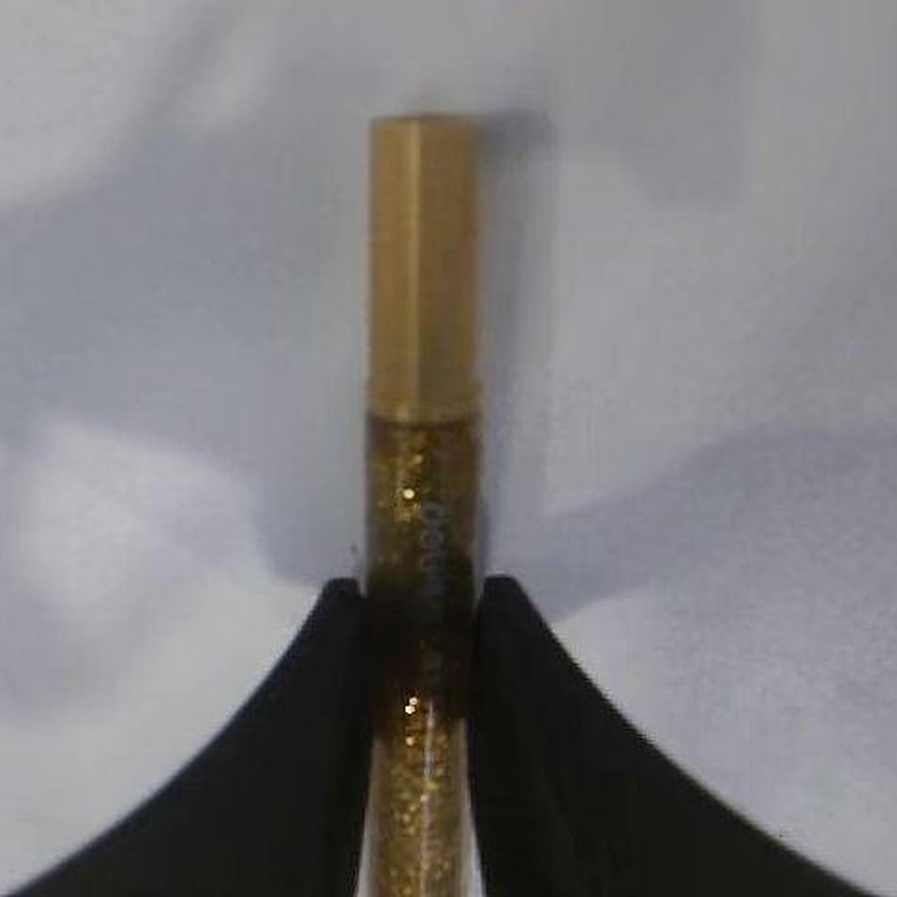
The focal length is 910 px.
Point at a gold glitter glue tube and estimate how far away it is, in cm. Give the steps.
Position in the image: (421, 428)
Edge pixels: (366, 504), (479, 507)
Size in pixels = sqrt((479 - 366)**2 + (507 - 504)**2) = 113 px
Physical size ~ 1.3 cm
Depth = focal length * physical size / size in pixels = 910 * 1.3 / 113 = 10.5 cm
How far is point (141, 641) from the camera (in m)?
0.13
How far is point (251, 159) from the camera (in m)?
0.10
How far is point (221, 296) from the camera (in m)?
0.11
